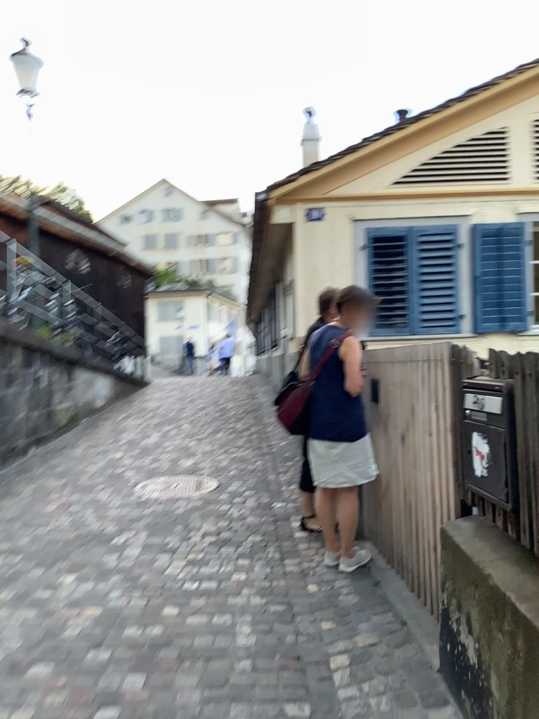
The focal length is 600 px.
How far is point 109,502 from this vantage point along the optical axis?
4.53m

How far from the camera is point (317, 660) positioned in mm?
2461

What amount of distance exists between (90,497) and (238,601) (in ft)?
6.88

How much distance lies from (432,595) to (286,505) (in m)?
2.13

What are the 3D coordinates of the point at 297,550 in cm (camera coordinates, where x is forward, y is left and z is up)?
(362, -18, -120)

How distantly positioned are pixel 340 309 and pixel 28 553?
7.69 ft

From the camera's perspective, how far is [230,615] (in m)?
2.84

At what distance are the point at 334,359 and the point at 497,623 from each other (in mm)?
1843

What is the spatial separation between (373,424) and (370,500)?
0.56 meters

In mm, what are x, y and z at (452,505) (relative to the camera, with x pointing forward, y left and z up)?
(2271, -697, -583)

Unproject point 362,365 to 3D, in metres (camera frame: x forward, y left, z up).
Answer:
(3.36, -0.53, -0.08)

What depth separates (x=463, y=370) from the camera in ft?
6.92

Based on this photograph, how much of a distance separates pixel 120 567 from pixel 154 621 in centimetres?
68

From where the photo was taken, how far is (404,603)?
279cm

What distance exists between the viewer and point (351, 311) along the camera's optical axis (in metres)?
3.41

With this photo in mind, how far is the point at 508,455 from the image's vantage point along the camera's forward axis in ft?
6.08

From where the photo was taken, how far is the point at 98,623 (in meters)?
2.75

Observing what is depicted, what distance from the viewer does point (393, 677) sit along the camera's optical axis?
2.27 metres
